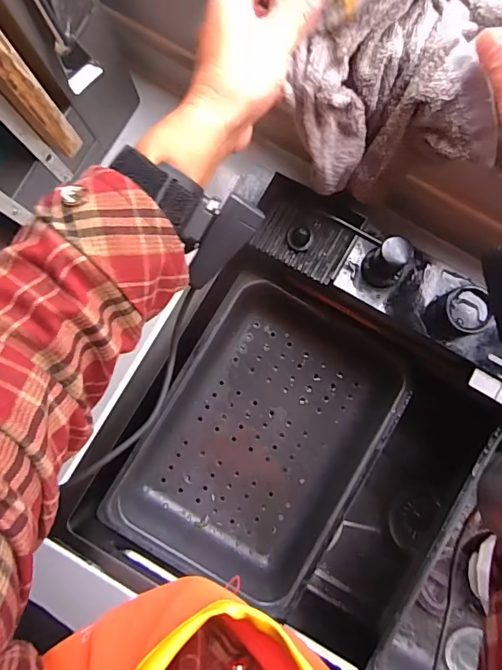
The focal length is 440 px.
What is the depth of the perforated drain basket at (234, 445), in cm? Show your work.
Edge pixels: (335, 320), (182, 572)
Real size ≈ 37.6 cm
Size in the image = sqrt((335 - 182)^2 + (572 - 320)^2) = 295 px
Distance = focal length * real size / size in the image = 440 * 37.6 / 295 = 56.1 cm
